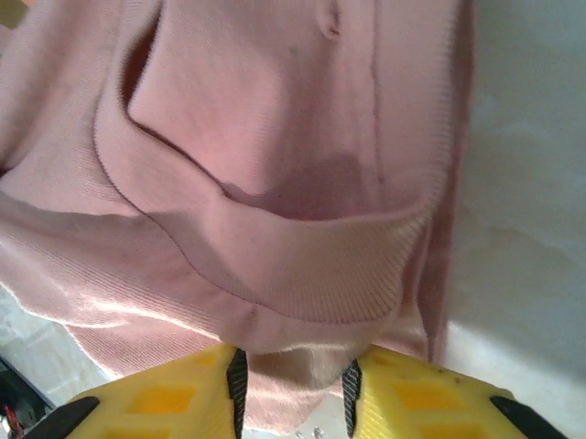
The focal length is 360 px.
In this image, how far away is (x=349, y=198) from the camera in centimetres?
9.9

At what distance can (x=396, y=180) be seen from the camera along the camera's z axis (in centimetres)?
9.1

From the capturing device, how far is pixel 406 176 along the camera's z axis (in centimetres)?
8.9

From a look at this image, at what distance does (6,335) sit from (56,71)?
0.348 m

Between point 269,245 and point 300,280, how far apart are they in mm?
13

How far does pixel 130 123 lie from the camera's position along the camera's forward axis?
0.391 ft

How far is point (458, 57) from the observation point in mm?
84

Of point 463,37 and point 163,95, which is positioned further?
point 163,95

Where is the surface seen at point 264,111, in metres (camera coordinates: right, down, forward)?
(-0.008, -0.032, 0.101)

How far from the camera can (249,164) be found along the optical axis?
0.106 metres

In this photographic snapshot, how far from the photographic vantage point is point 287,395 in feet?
0.327

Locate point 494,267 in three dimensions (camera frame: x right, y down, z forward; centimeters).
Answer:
(5.2, 1.1, 9.2)

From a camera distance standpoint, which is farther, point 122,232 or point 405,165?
point 122,232

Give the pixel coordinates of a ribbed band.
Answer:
[348, 274]

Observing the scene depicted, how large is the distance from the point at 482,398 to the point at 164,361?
3.63 inches

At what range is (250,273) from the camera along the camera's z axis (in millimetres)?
98

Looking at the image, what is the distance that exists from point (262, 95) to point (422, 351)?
0.087m
